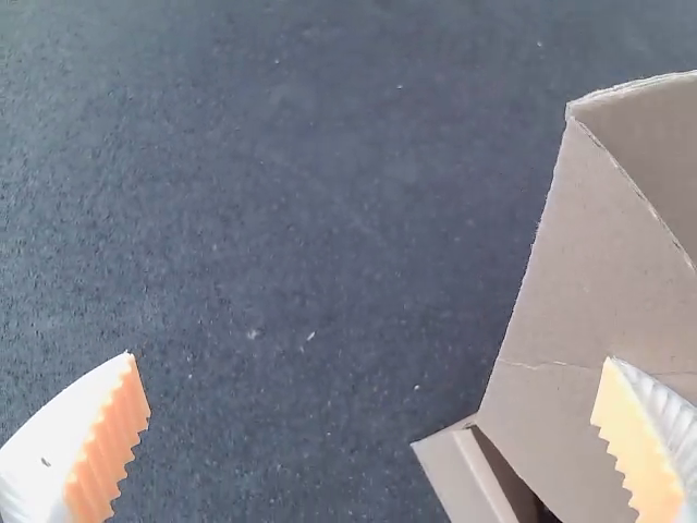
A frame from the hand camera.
Between the spot at pixel 620,426 and the spot at pixel 501,92, which is nearer the lens?
(1) the spot at pixel 620,426
(2) the spot at pixel 501,92
1
Not the pixel distance, the real one: how far is the spot at pixel 40,227 from the spot at pixel 620,426?
(1) 22 inches
(2) 6 inches
(3) 11 inches
3
What distance is the spot at pixel 294,481 from the camera at?
(1) 10 inches
(2) 19 inches
1
More than 5.1 inches between the camera and the spot at pixel 231,494?
(1) No
(2) Yes
2
Quick one: depth of the spot at pixel 40,227?
(1) 6 inches
(2) 11 inches
2
what depth is the spot at pixel 151,109 at
(1) 6 inches
(2) 12 inches
2
